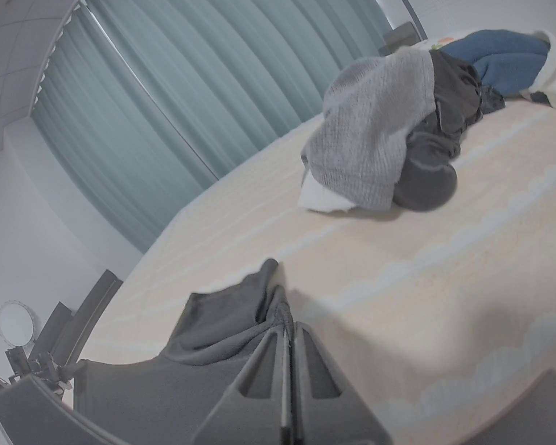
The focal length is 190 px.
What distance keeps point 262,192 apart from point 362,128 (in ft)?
1.01

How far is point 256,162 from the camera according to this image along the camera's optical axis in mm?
828

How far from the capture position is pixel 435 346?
6.4cm

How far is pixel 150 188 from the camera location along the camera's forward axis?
5.190 ft

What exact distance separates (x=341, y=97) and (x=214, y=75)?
52.48 inches

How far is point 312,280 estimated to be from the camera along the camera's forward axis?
5.82 inches

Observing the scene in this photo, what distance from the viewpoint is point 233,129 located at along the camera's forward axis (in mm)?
1269

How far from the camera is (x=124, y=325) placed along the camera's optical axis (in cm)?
34.6

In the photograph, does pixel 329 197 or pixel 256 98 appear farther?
pixel 256 98

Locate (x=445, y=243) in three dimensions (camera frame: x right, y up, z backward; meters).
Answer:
(0.112, -0.013, -0.098)

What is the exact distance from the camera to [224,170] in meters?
1.44

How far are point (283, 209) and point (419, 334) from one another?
228mm

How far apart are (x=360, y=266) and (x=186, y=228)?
0.65 meters

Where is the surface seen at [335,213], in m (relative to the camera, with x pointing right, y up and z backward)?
(0.061, 0.010, -0.196)

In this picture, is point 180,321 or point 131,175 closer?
point 180,321

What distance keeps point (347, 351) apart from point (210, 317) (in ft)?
0.47

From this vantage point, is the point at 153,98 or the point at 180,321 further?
the point at 153,98

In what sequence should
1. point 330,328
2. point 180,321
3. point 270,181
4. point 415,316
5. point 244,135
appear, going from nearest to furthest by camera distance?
point 415,316
point 330,328
point 180,321
point 270,181
point 244,135

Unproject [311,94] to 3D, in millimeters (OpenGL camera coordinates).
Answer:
(214, 862, -1109)

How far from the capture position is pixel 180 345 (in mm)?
161

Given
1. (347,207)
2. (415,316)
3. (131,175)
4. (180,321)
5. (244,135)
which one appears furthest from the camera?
(131,175)

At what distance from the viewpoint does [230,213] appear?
0.43m
